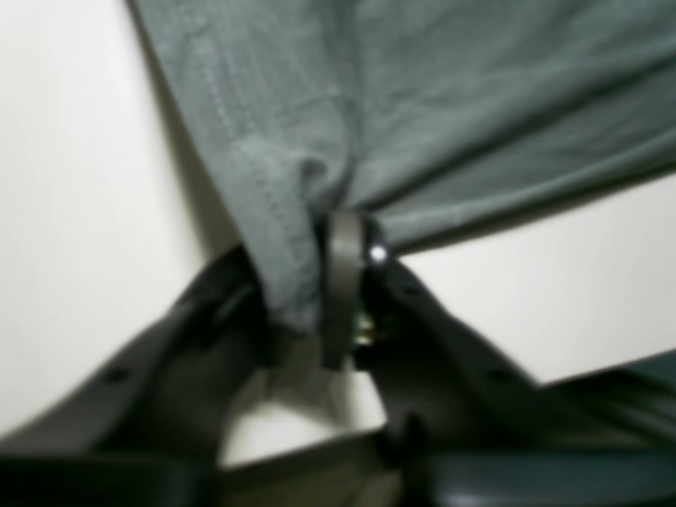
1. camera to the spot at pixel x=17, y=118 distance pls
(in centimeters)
~8.6cm
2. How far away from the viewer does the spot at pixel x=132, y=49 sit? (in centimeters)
~8.9cm
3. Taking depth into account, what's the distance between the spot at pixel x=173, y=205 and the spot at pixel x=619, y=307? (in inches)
~5.7in
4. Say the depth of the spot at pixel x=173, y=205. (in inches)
~3.8in
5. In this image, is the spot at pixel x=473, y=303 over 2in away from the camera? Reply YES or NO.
YES
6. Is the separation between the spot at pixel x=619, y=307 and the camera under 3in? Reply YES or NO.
NO
